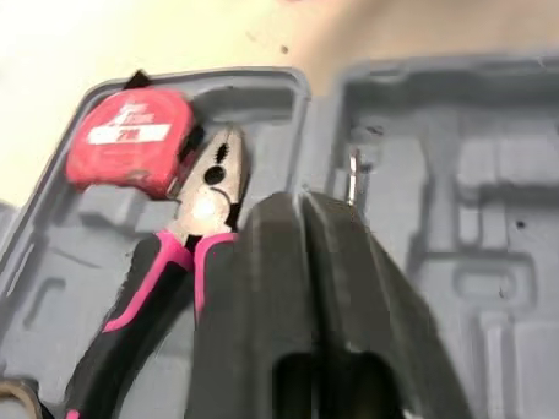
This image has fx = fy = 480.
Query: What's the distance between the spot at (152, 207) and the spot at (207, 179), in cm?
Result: 2.6 centimetres
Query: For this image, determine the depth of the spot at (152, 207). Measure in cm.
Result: Estimated at 20.3 centimetres.
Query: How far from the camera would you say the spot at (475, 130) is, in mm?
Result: About 188 millimetres from the camera.
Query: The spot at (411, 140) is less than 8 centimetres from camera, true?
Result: No
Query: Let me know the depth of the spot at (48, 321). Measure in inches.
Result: Roughly 7.4 inches.
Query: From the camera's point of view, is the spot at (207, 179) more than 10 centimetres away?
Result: Yes
